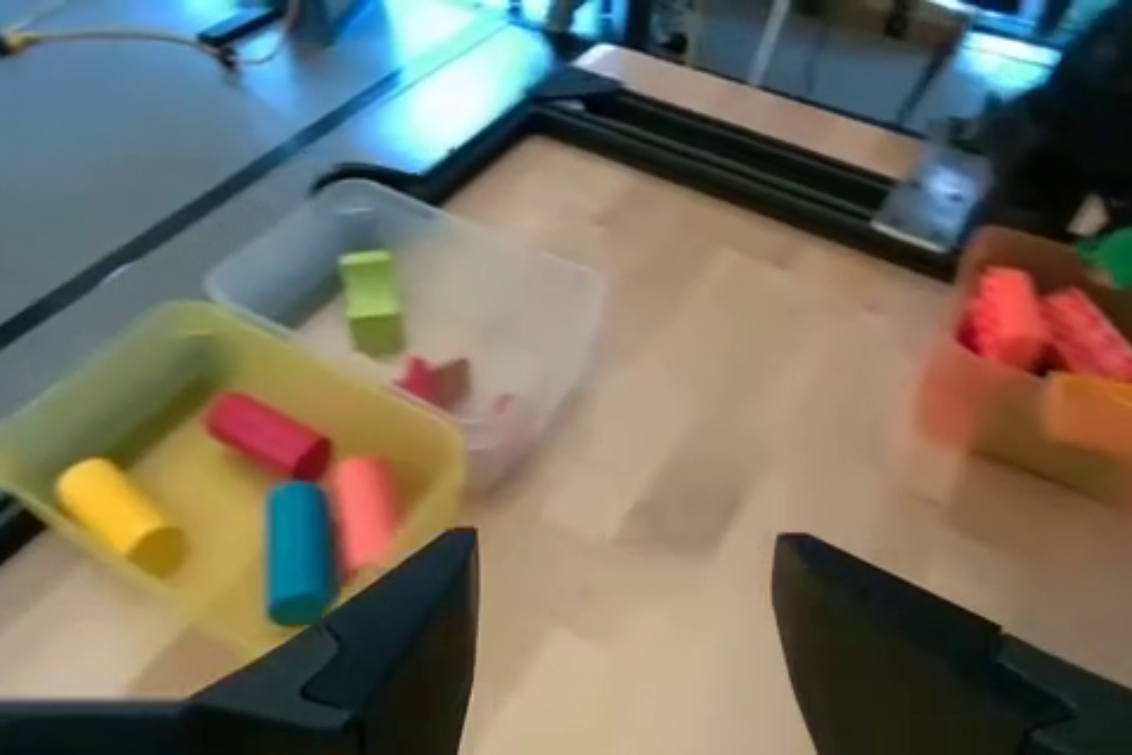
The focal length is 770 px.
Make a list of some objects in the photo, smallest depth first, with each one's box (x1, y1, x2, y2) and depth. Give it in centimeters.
- blue cylinder: [265, 480, 336, 625], 34.4 cm
- yellow cylinder: [54, 459, 187, 575], 35.7 cm
- red block: [204, 393, 332, 480], 39.0 cm
- red block: [395, 355, 440, 405], 40.8 cm
- green block: [348, 310, 405, 357], 44.9 cm
- clear plastic bin: [206, 180, 604, 488], 46.0 cm

